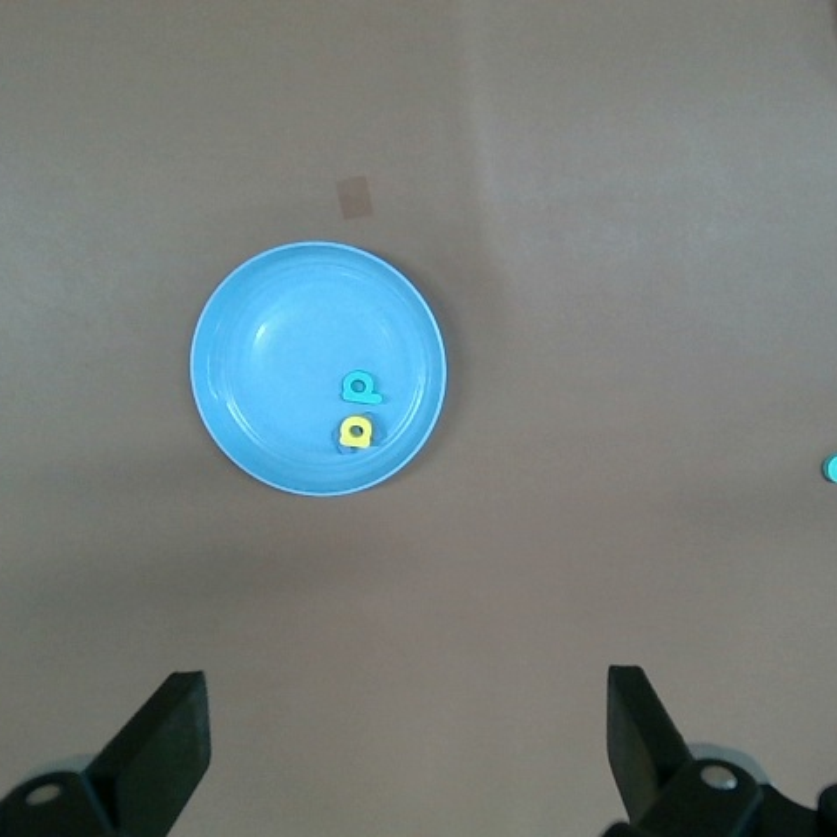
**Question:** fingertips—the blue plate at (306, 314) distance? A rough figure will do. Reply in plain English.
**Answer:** From the end effector fingertips to the blue plate it is 41 centimeters.

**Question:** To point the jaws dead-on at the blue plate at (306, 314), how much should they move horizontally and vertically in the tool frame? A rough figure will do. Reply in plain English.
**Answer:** The in-plane displacement from the gripper axis to the blue plate at (306, 314) amounts to 11 centimeters to the left and 12 centimeters up.

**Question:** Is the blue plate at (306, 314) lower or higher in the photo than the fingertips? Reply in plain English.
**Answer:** In the photo, the blue plate at (306, 314) appears higher than the fingertips.

